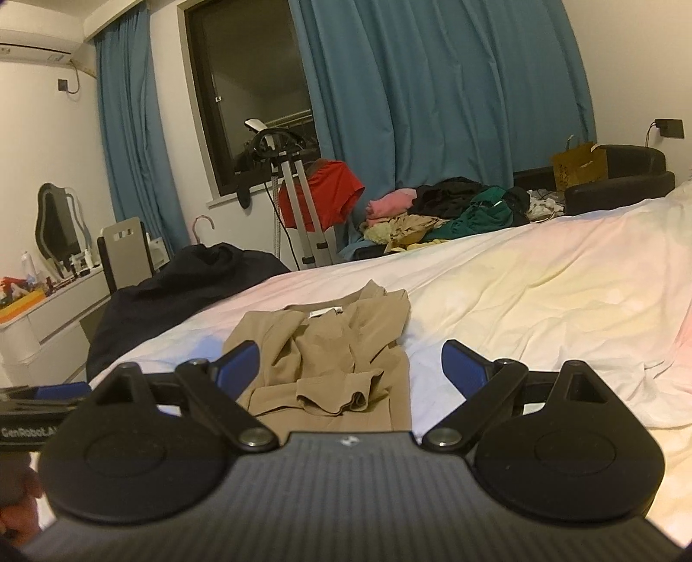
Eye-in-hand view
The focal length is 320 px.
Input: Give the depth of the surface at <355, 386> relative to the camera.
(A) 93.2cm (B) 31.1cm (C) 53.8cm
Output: B
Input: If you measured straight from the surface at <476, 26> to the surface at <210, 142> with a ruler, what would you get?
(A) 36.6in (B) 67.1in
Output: B
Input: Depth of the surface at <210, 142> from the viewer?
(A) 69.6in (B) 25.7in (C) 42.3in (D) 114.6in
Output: A
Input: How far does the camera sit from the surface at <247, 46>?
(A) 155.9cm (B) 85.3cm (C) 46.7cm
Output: A
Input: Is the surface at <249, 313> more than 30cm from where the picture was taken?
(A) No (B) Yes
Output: B
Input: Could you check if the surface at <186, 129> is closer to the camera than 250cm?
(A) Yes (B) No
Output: A
